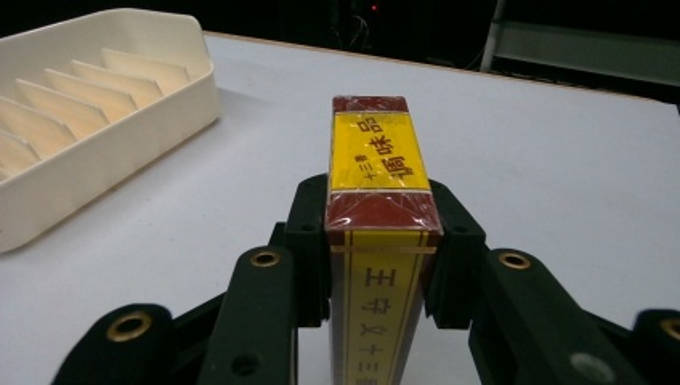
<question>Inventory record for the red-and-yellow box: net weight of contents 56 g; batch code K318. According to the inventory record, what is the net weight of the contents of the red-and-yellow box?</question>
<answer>56 g</answer>
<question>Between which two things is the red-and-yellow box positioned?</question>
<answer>The two dark gripper fingers</answer>
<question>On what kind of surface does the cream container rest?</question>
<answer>A pale, smooth tabletop</answer>
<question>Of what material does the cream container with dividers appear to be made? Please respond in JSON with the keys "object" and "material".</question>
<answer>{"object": "cream container with dividers", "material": "plastic"}</answer>
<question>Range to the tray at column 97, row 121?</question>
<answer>10.2 inches</answer>
